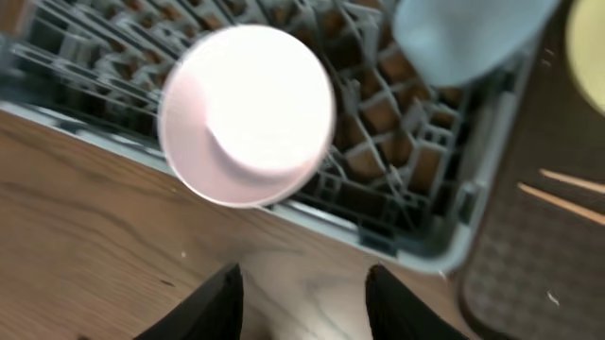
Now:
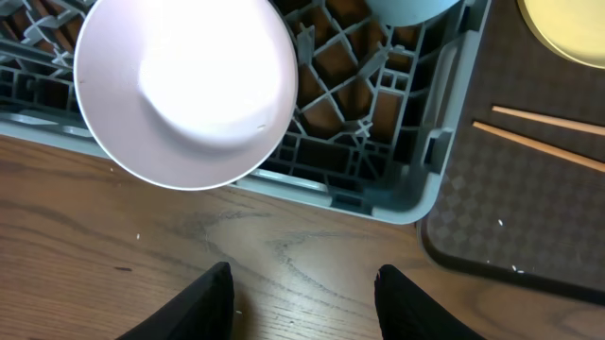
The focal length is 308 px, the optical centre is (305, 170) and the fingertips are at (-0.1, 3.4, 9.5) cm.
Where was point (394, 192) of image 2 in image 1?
[425, 242]
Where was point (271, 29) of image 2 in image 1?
[316, 80]
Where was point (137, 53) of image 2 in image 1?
[208, 98]
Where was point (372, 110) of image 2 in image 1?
[414, 163]
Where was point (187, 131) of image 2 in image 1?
[239, 161]
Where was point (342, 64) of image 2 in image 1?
[387, 118]
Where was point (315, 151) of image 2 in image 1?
[355, 197]
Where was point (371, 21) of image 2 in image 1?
[418, 82]
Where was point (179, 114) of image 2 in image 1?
[235, 147]
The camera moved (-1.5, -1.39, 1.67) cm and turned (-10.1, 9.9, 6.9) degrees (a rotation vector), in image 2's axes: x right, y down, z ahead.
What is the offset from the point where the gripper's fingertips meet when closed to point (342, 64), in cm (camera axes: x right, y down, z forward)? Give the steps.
Same point in image 1: (387, 118)
Lens distortion: small
Corrected for the turn = (387, 118) rotated by (10.1, -9.9, -6.9) degrees = (324, 56)
Parallax in x = 324 - 342 = -18 px
Pixels from centre = 324 - 305 = 19 px
Depth = (focal length * move right - pixels from centre * move ahead) / parallax = (308 * (-1.5) - 19 * 1.67) / (-18) = (-462 - 31.73) / (-18) = -493.73 / (-18) = 27.4 cm
Right of the camera = (x - centre x) * depth / focal length = (342 - 305) * 27.4 / 308 = 3.3 cm
Down from the camera = (y - centre y) * depth / focal length = (64 - 170) * 27.4 / 308 = -9.4 cm
Offset = (right, down, depth) - fingertips = (3.3, -9.4, 27.4) - (-0.1, 3.4, 9.5) = (3.4, -12.8, 17.9) cm
Between the fingers? no
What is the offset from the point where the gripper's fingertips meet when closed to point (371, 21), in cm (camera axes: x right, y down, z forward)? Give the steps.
Same point in image 1: (418, 82)
Lens distortion: small
Corrected for the turn = (418, 82) rotated by (10.1, -9.9, -6.9) degrees = (352, 15)
Parallax in x = 352 - 371 = -19 px
Pixels from centre = 352 - 305 = 47 px
Depth = (focal length * move right - pixels from centre * move ahead) / parallax = (308 * (-1.5) - 47 * 1.67) / (-19) = (-462 - 78.49) / (-19) = -540.49 / (-19) = 28.4 cm
Right of the camera ~ 6.2 cm
Down from the camera ~ -13.9 cm
Offset = (right, down, depth) - fingertips = (6.2, -13.9, 28.4) - (-0.1, 3.4, 9.5) = (6.3, -17.3, 18.9) cm
Between the fingers? no
